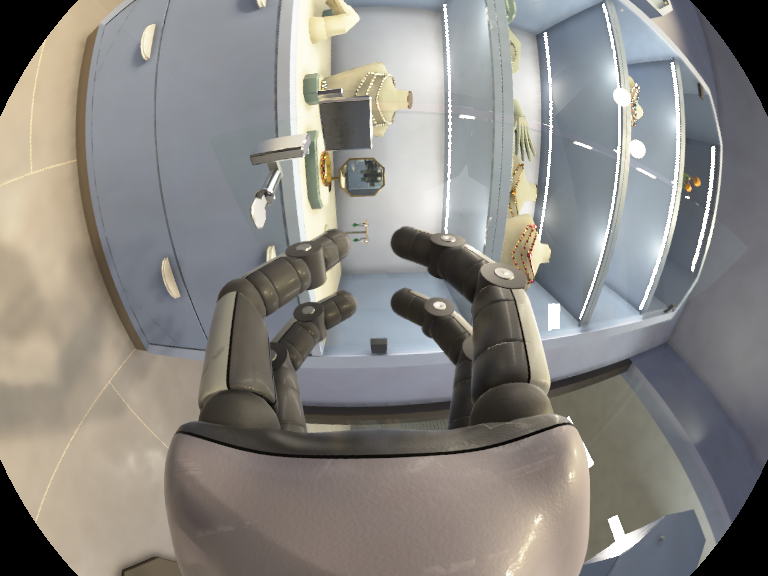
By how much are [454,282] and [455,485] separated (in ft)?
0.255

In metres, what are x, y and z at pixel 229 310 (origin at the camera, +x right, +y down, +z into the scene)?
(-0.045, 0.007, 0.064)

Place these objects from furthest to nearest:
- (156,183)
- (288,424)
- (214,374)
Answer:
(156,183), (288,424), (214,374)

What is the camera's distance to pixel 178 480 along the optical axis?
0.021 metres

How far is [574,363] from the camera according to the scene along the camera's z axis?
121.2 centimetres

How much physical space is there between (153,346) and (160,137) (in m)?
0.552

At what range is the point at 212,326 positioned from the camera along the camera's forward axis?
2.37 inches

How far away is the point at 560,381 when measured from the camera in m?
1.257

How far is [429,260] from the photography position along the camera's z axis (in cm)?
11.0

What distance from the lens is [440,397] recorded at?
1229 mm

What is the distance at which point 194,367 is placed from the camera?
812 millimetres

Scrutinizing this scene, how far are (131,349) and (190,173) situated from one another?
0.620m

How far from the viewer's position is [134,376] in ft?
1.578

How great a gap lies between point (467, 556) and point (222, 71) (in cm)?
51.1

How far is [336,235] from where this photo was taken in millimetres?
115

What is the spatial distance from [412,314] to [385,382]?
1.103 meters

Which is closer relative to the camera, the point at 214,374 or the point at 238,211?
the point at 214,374

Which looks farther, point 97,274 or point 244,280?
point 97,274

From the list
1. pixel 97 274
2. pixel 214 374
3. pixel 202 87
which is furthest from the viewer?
pixel 97 274

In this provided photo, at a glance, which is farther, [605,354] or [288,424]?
[605,354]

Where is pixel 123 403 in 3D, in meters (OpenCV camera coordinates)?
(-0.776, 0.344, 0.406)

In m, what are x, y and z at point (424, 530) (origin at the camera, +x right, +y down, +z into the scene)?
(0.005, 0.028, 0.019)

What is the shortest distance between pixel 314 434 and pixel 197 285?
1.726 ft
